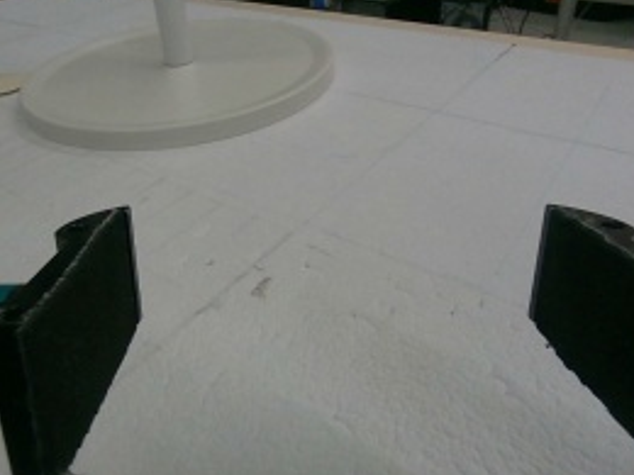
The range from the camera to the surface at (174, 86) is thirty-two centimetres.
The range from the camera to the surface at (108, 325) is nine centimetres.
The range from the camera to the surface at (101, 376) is eight centimetres.
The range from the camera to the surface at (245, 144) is twenty-eight centimetres.
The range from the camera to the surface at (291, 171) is twenty-five centimetres.
